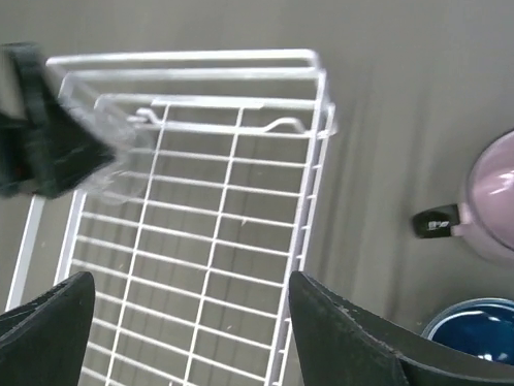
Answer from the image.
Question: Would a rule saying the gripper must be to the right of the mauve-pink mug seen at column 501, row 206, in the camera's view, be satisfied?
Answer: no

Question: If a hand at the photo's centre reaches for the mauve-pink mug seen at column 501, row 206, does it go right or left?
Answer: right

